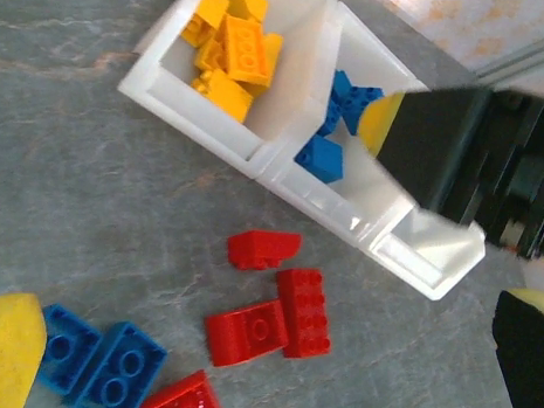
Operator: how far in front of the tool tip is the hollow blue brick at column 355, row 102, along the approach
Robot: 33.8 cm along the approach axis.
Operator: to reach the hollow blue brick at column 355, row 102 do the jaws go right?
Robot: Yep
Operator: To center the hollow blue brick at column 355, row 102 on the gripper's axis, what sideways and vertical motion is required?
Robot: Move the gripper 8.3 cm to the right and 8.0 cm down.
